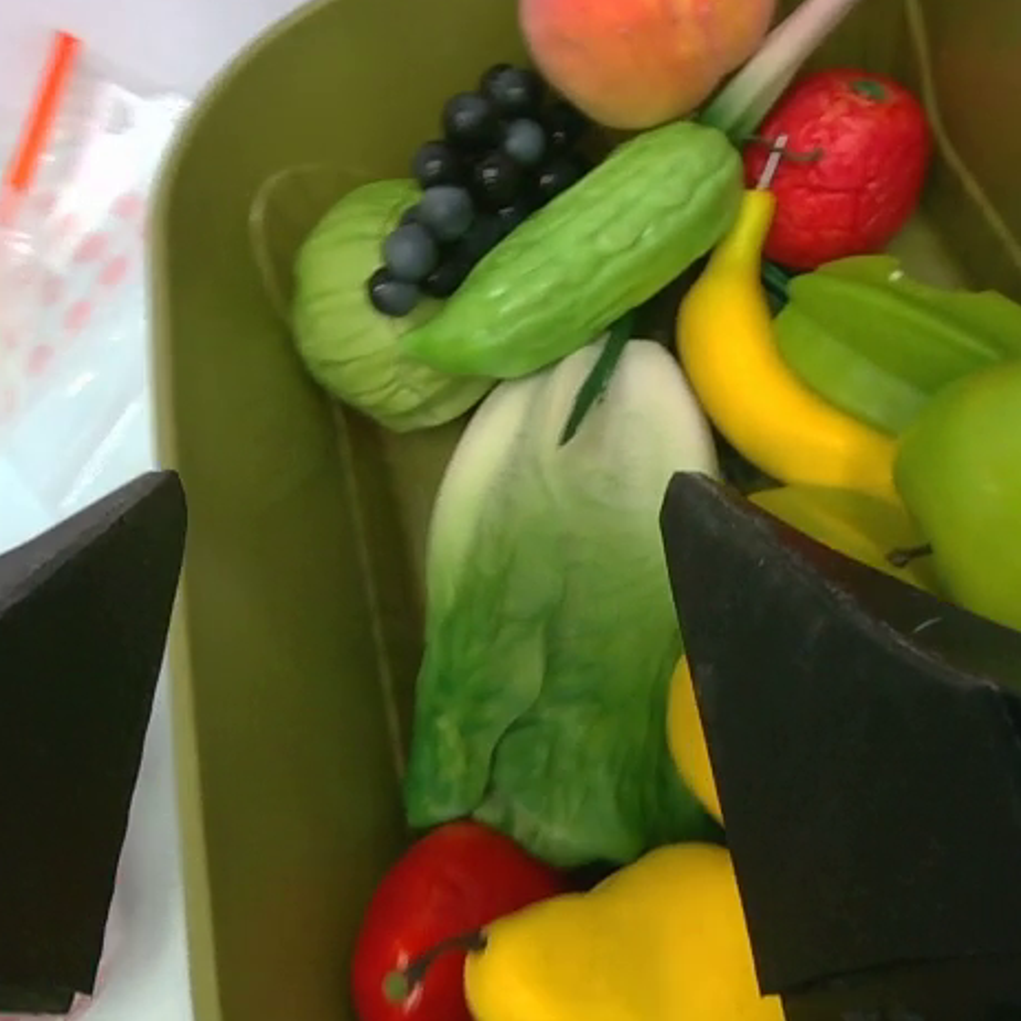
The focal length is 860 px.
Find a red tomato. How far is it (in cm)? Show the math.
Location: (845, 199)
Opposite edges: (775, 180), (929, 142)
Span in pixels = sqrt((929 - 775)^2 + (180 - 142)^2) = 159 px
Actual span ≈ 5.5 cm
Depth = focal length * actual span / span in pixels = 860 * 5.5 / 159 = 29.7 cm
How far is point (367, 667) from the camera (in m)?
0.316
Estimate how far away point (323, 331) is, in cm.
32.6
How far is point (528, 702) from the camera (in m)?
0.232
